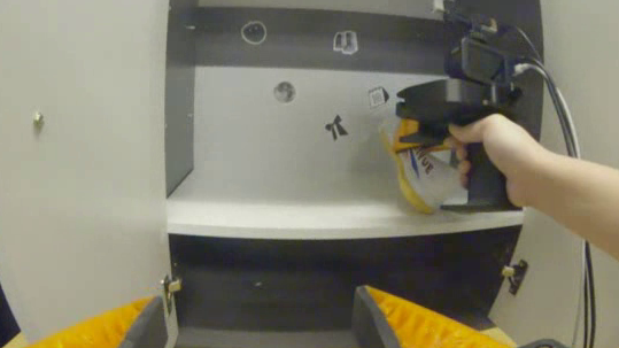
Between the spot at 145,306 and the spot at 236,68, what's closest to the camera?
[A] the spot at 236,68
[B] the spot at 145,306

B

How much farther from the camera is the spot at 388,51 than the spot at 467,171?
[A] 18.2 cm
[B] 26.3 cm
[C] 38.1 cm

B

Please tell me the depth of the spot at 224,265 as seen from the camera.
[A] 64.0 cm
[B] 111.0 cm

A

How much is the distance from the spot at 236,68 to the spot at 467,171?
[A] 44.6 cm
[B] 173.5 cm
[C] 70.1 cm
[D] 110.3 cm

A

